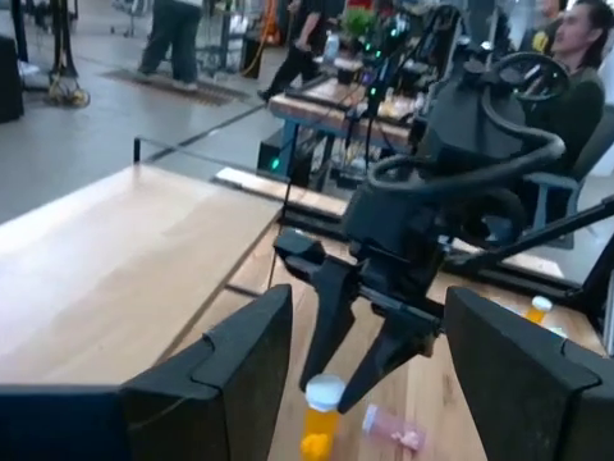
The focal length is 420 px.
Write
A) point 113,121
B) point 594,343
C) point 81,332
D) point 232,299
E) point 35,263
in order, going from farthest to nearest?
point 113,121
point 594,343
point 232,299
point 35,263
point 81,332

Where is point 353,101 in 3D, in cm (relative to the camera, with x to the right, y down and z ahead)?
(22.6, -61.0, 196.1)

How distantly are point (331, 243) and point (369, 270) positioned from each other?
473mm

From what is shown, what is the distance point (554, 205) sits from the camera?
1.829 metres

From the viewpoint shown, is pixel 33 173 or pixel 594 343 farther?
pixel 33 173

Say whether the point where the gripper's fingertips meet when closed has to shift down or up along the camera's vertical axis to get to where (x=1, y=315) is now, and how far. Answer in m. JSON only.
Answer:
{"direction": "down", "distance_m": 0.036}

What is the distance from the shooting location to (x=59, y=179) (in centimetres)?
260.0

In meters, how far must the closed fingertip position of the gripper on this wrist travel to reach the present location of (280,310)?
0.031

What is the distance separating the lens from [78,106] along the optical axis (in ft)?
12.574

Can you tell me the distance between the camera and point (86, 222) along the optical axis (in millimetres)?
405

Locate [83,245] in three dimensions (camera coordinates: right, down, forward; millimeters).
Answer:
(-191, 13, 371)

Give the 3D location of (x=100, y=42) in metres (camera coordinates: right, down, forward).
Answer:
(-2.781, -2.538, 5.821)

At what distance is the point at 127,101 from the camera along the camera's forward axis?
13.807 feet

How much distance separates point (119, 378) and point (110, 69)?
5.740m

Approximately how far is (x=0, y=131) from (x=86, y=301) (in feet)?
11.304

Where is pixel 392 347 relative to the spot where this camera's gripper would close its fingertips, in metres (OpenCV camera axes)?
(0.043, 0.064, 0.184)

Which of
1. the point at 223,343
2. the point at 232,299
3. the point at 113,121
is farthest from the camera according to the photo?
the point at 113,121

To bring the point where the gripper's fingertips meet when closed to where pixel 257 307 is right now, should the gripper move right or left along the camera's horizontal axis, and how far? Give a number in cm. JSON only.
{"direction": "left", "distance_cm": 2.9}

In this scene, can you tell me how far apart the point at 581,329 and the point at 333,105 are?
145.0 cm

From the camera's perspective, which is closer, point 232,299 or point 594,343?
point 232,299

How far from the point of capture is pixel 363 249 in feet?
0.937

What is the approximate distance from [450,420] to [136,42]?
7.001 metres

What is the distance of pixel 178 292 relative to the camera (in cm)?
33.8

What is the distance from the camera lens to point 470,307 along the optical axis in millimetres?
88

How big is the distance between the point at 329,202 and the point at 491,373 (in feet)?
2.748

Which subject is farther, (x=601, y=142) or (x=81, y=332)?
(x=601, y=142)

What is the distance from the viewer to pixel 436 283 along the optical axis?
700 millimetres
